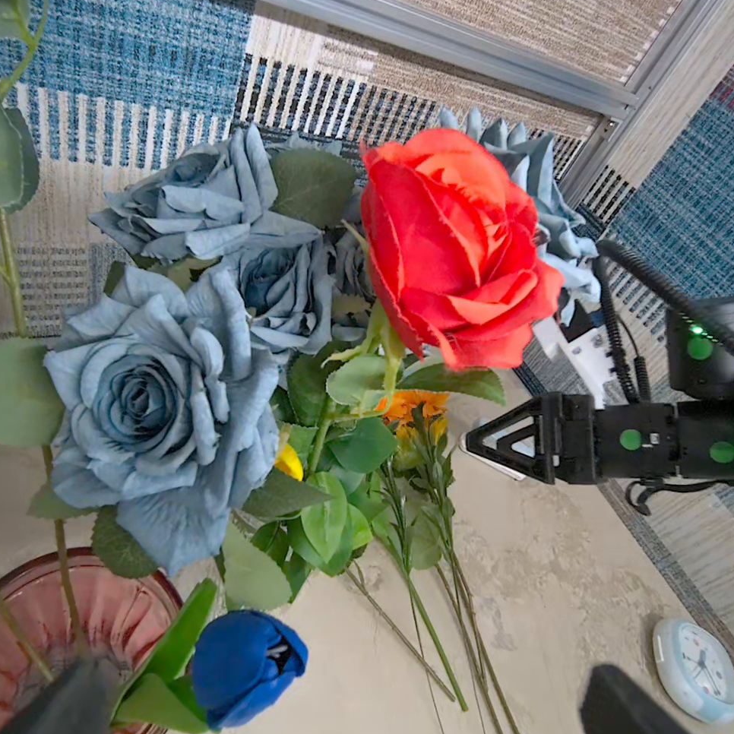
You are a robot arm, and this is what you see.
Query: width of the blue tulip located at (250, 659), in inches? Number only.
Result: 1.6
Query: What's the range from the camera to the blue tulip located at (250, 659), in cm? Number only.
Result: 16.5
